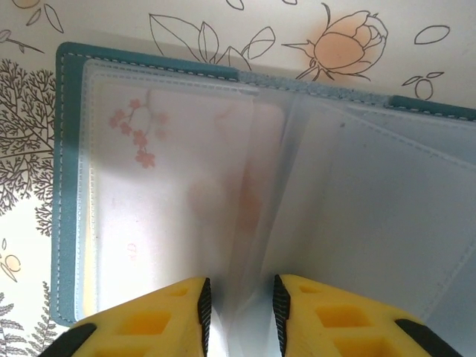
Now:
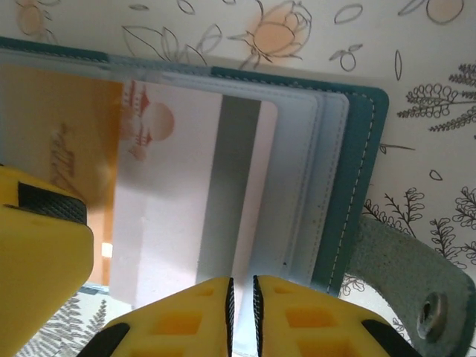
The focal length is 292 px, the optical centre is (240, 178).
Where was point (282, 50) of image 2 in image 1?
[347, 67]
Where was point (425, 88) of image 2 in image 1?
out of view
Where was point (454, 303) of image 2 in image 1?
out of view
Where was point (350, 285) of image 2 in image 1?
hidden
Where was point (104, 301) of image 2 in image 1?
hidden
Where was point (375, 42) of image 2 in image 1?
[459, 71]
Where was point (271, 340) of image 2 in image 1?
on the gripper
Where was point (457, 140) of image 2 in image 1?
out of view
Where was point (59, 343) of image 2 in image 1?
out of view
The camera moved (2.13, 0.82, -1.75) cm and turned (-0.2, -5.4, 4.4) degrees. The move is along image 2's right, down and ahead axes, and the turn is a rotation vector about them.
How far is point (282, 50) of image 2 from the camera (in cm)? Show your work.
Same point in image 1: (347, 67)
Lens distortion: small
Without the rotation = (347, 67) rotated by (0.2, 5.4, -4.4) degrees = (370, 52)
Shift in x = 370 − 282 = 88 px
Pixels from centre = 370 − 240 = 130 px
Depth = (focal length × move right − pixels from centre × move ahead) ÷ shift = (292 × 2.13 − 130 × (-1.75)) ÷ 88 = (621.96 − (-227.5)) ÷ 88 = 849.46 ÷ 88 = 9.7 cm
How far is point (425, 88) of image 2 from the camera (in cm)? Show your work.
Same point in image 1: out of view, so can't triangulate
Depth ≈ 8.6 cm
